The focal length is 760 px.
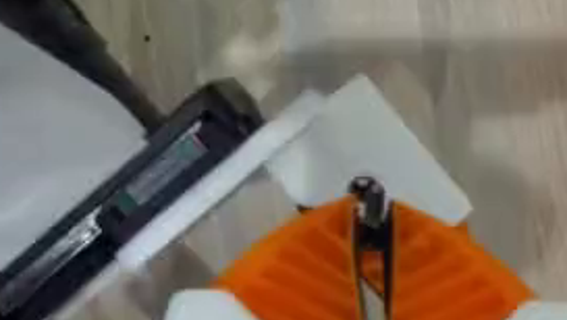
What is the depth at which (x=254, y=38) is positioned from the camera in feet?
1.324

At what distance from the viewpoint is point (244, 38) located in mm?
404

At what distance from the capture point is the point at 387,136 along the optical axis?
22.0cm

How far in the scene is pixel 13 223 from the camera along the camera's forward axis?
204mm

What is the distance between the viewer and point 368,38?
0.396 meters

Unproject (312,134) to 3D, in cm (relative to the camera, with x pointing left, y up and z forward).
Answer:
(-0.9, 0.7, 22.0)

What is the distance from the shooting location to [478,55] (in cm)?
38.9

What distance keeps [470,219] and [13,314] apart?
9.69 inches

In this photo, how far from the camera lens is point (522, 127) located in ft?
1.281

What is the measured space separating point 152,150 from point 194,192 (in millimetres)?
16

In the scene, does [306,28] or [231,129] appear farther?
[306,28]

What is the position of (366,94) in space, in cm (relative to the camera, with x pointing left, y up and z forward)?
(-2.4, 1.9, 21.9)

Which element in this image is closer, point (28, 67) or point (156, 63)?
point (28, 67)

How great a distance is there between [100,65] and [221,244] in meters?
0.197

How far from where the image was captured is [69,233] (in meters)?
0.221

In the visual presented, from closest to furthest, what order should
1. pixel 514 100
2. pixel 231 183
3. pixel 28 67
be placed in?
pixel 28 67, pixel 231 183, pixel 514 100

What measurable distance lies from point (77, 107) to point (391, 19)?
0.763 ft

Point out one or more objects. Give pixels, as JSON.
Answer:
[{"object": "thin black screw", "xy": [364, 202]}]
